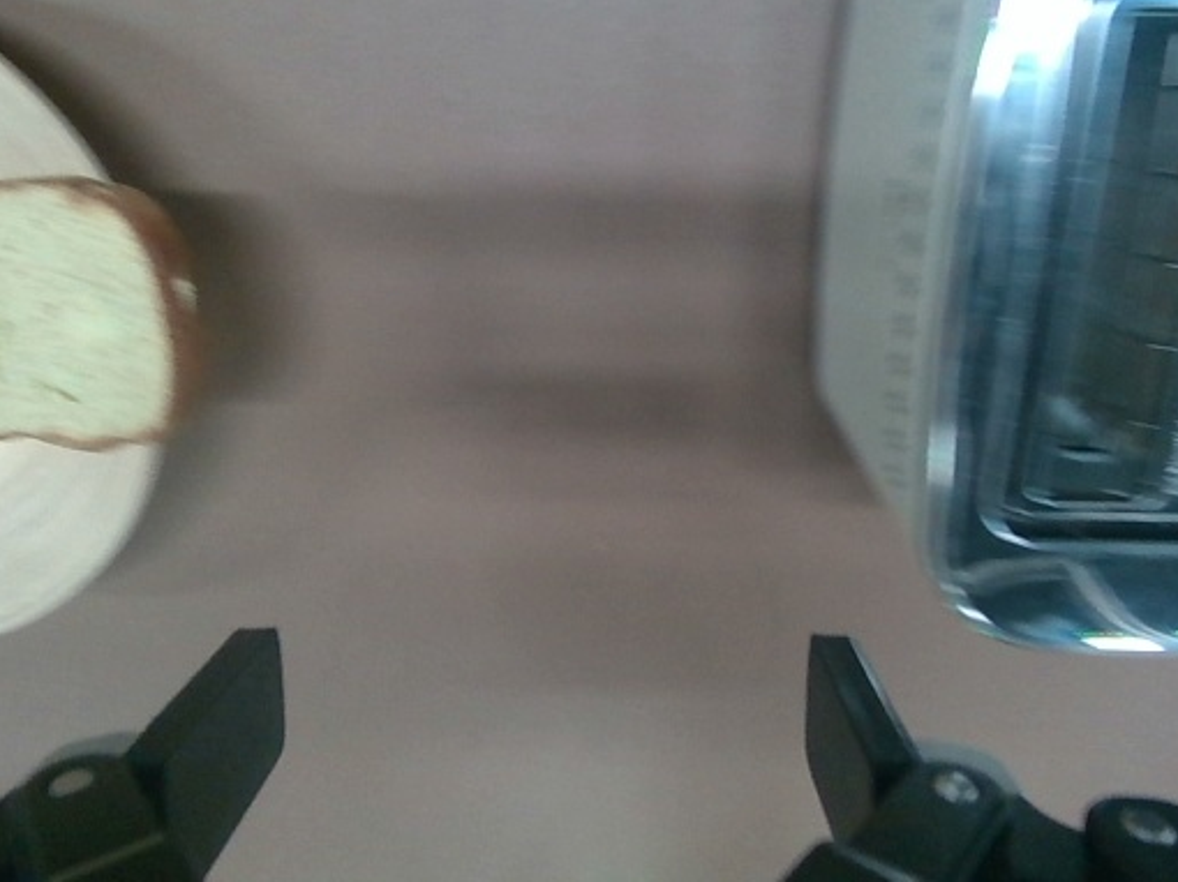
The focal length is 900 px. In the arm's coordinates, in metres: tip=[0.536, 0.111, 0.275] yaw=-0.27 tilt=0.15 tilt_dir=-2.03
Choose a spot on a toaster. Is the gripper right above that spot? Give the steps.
Toaster: pixel (1116, 238)
Spot straight below the gripper: (601, 300)
Error right in the image ≈ 0.149 m
Error up in the image ≈ 0.059 m
Image right, in the arm's axes = (cos(yaw), sin(yaw)) = (cos(-0.27), sin(-0.27)) = (0.964, -0.267)
Image up, in the arm's axes = (-sin(yaw), cos(yaw)) = (0.267, 0.964)
Move = error right * image right + error up * image up = 0.149 * (0.964, -0.267) + 0.059 * (0.267, 0.964) = (0.159, 0.017) m
Target = tip + move = (0.536, 0.111) + (0.159, 0.017) = (0.695, 0.128) m
Length of the move = sqrt(0.159^2 + 0.017^2) = 0.160 m
Lined up (within 0.02 m)? 0.160 >= 0.02, so no
